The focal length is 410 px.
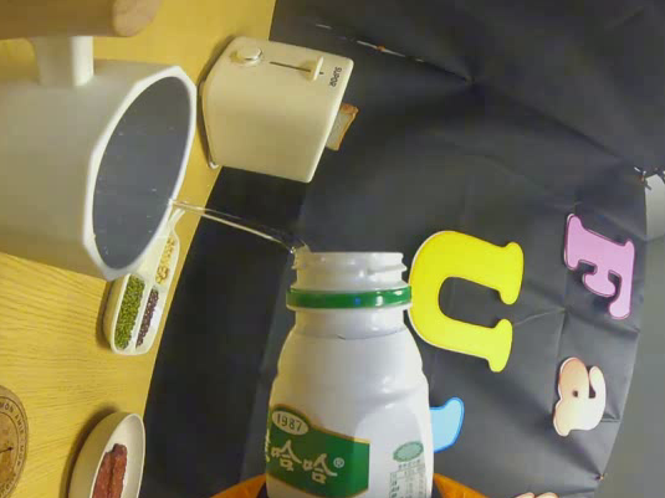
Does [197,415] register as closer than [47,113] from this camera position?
No

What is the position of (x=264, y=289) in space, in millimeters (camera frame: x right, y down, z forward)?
(-132, 88, 774)

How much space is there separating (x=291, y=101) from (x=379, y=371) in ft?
1.334

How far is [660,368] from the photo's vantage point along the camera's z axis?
55.90 inches

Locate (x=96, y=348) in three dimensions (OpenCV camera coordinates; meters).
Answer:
(-0.228, 0.098, 0.333)

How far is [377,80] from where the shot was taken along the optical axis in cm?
98.7

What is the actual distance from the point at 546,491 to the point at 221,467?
0.817 meters

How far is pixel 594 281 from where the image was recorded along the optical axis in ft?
3.119

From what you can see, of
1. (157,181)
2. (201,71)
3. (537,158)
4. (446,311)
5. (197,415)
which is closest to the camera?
(157,181)

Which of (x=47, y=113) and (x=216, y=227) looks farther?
(x=216, y=227)

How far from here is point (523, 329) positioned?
34.14 inches

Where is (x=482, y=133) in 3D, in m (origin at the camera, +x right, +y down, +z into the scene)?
(0.389, -0.369, 1.002)

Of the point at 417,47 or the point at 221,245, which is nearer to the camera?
the point at 221,245

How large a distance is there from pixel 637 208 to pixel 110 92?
1.438 meters

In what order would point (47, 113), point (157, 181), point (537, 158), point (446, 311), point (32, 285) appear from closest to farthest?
point (47, 113) → point (157, 181) → point (32, 285) → point (446, 311) → point (537, 158)

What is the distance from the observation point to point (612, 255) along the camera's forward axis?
3.249 ft

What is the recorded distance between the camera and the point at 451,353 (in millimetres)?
815

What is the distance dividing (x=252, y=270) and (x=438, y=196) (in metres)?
0.457

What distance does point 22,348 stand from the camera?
201 mm

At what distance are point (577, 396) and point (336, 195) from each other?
83.2cm

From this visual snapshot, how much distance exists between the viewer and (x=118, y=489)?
1.056 feet

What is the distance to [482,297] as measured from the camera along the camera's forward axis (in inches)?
34.17

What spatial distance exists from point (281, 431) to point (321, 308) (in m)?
0.042
